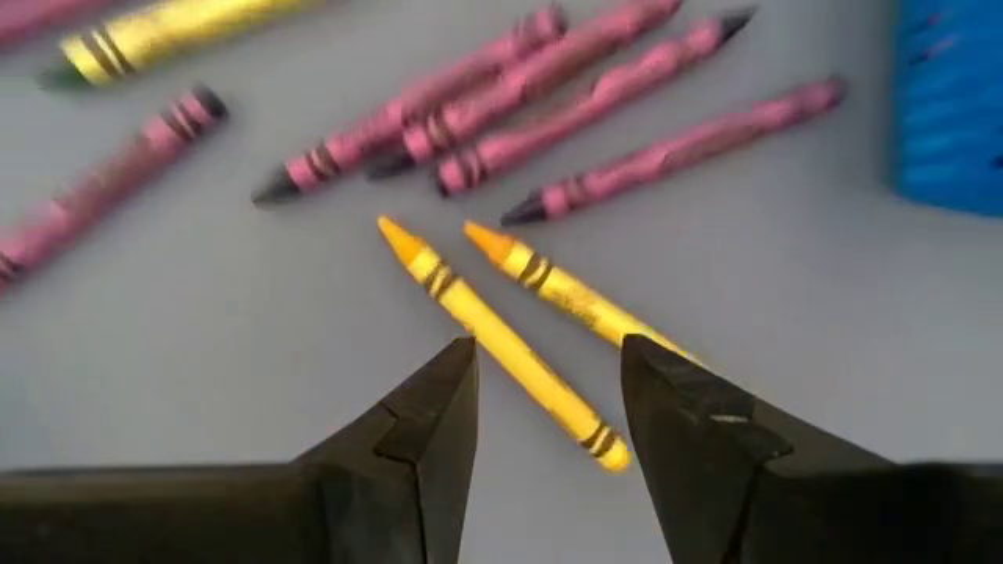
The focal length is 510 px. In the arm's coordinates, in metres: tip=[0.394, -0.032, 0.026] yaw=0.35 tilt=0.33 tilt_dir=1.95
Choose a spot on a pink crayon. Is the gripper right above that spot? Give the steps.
Pink crayon: pixel (726, 133)
Going straight down, the gripper lands at: (538, 345)
Error right in the image ≈ 0.048 m
Error up in the image ≈ 0.056 m
Image right, in the arm's axes = (cos(yaw), sin(yaw)) = (cos(0.35), sin(0.35)) = (0.939, 0.343)
Image up, in the arm's axes = (-sin(yaw), cos(yaw)) = (-0.343, 0.939)
Move = error right × image right + error up × image up = 0.048 × (0.939, 0.343) + 0.056 × (-0.343, 0.939) = (0.026, 0.069) m
New position = tip + move = (0.394, -0.032) + (0.026, 0.069) = (0.420, 0.037) m
Length of the move = √(0.026² + 0.069²) = 0.074 m
Lined up (within 0.02 m)? 0.074 ≥ 0.02, so no
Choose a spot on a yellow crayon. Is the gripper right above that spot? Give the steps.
Yellow crayon: pixel (444, 284)
Going straight down, the gripper lands at: (538, 345)
Error right in the image ≈ -0.025 m
Error up in the image ≈ 0.017 m
Image right, in the arm's axes = (cos(yaw), sin(yaw)) = (cos(0.35), sin(0.35)) = (0.939, 0.343)
Image up, in the arm's axes = (-sin(yaw), cos(yaw)) = (-0.343, 0.939)
Move = error right × image right + error up × image up = -0.025 × (0.939, 0.343) + 0.017 × (-0.343, 0.939) = (-0.029, 0.007) m
New position = tip + move = (0.394, -0.032) + (-0.029, 0.007) = (0.365, -0.025) m
Length of the move = √((-0.029)² + 0.007²) = 0.030 m
Lined up (within 0.02 m)? 0.030 ≥ 0.02, so no
